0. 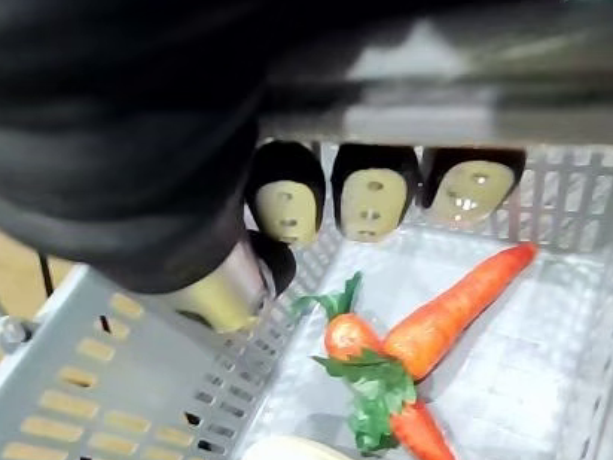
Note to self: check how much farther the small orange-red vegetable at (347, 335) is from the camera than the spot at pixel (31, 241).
Approx. 0.25 meters
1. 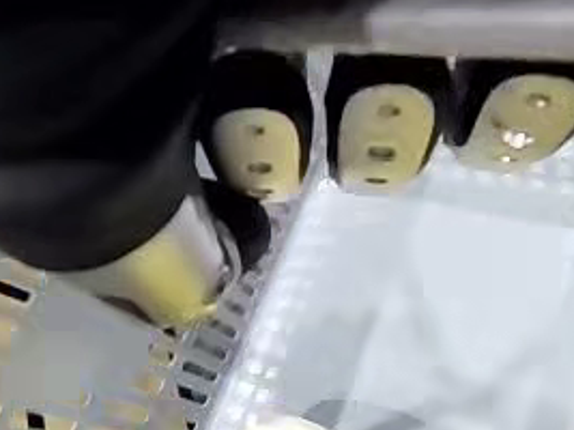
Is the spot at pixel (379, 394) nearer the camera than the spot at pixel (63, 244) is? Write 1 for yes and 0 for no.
0
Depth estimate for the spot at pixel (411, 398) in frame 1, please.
Approx. 0.34 meters
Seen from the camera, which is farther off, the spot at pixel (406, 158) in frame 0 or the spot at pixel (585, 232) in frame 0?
The spot at pixel (585, 232) in frame 0
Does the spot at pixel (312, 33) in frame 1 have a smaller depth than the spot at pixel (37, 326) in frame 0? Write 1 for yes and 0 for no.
1
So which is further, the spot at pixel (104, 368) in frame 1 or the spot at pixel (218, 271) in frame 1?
The spot at pixel (104, 368) in frame 1
